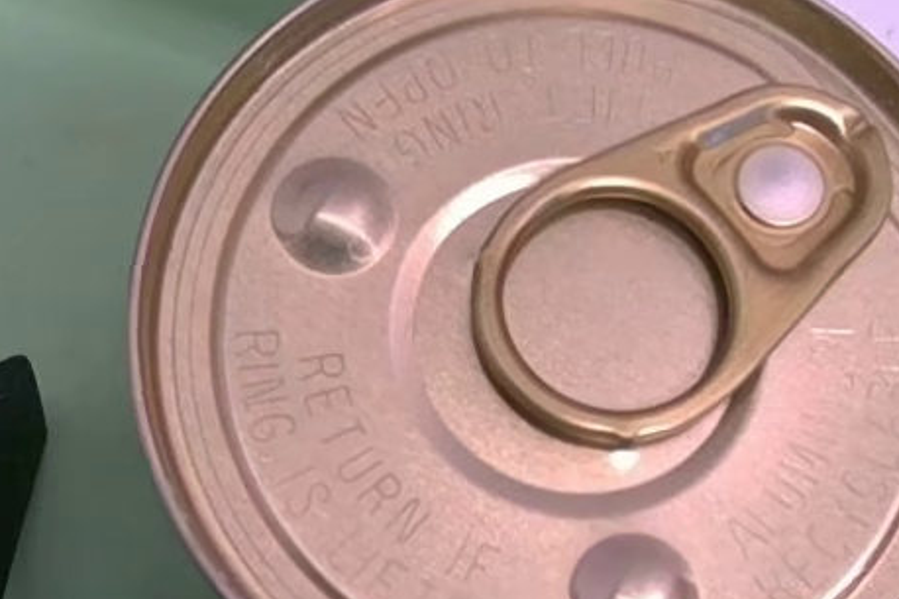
* **required jaw opening for the gold pull-tab lid at pixel 766,171:** 2 centimeters
* **d(the gold pull-tab lid at pixel 766,171, the can at pixel 583,328):** 2 centimeters
* **camera-to-gold pull-tab lid at pixel 766,171 distance:** 10 centimeters
